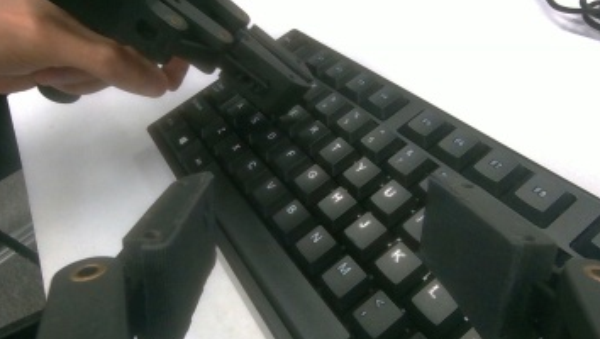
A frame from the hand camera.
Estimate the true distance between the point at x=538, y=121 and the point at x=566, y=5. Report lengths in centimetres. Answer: roughly 11 cm
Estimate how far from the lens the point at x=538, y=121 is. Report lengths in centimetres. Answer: roughly 19 cm
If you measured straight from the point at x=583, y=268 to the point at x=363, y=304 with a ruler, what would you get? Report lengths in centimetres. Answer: roughly 8 cm
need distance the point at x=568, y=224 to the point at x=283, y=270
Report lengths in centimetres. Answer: roughly 11 cm
